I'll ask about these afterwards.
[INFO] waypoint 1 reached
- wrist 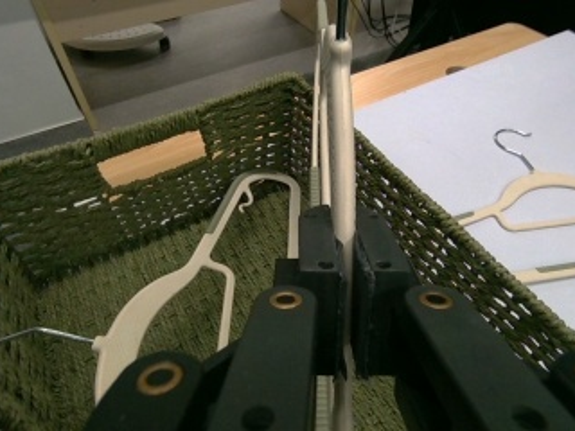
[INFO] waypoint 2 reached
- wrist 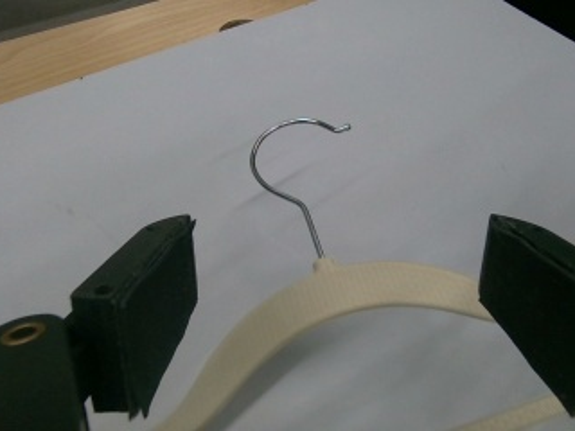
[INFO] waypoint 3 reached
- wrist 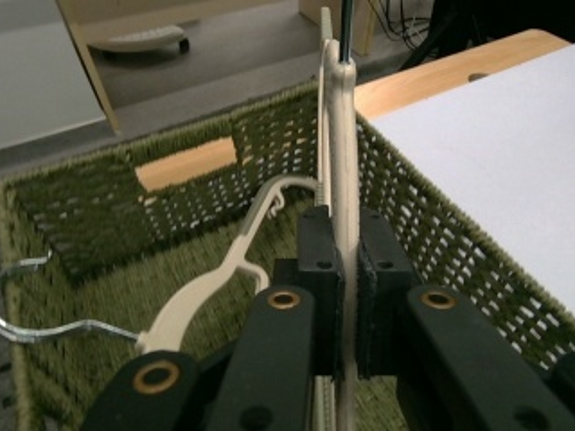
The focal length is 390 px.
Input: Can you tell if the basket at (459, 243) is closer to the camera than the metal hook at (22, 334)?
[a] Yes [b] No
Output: b
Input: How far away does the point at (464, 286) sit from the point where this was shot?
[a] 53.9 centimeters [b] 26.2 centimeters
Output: b
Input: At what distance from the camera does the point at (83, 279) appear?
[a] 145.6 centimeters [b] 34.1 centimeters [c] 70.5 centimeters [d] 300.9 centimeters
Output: b
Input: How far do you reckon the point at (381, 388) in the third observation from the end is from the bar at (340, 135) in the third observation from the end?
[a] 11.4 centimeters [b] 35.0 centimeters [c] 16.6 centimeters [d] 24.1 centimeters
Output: d
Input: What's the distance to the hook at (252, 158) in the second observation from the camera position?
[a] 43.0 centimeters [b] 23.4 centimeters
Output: b
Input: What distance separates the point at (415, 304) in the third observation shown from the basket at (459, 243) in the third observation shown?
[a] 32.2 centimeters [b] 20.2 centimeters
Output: b
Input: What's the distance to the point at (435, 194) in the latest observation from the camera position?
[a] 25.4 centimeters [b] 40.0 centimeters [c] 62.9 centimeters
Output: a
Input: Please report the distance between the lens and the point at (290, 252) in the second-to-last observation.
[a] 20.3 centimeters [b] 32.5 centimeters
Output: a
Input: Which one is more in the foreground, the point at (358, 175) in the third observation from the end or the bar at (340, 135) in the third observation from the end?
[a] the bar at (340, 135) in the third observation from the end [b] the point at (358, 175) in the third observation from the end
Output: a
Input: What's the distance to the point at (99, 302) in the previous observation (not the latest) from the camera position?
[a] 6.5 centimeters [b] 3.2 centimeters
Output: a
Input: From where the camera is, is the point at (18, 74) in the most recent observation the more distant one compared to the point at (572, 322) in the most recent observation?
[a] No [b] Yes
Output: b
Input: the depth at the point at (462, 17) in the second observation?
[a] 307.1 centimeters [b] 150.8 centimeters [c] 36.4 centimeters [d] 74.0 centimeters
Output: c
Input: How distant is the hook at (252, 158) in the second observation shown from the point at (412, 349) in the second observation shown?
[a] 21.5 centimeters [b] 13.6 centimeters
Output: b
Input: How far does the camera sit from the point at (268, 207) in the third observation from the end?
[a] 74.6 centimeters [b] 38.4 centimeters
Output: b
